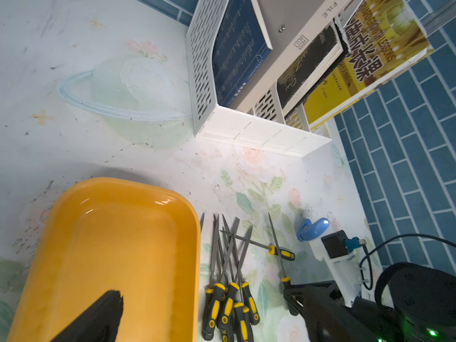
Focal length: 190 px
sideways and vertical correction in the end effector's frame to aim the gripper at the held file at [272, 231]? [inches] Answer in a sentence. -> In gripper coordinates, pointing the fingers straight at the held file at [272, 231] calls for a shift of 5.1 in to the right and 7.2 in down.
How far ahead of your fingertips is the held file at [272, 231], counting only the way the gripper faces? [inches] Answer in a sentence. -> The approach-axis offset between the TCP and the held file at [272, 231] is 10.2 in.
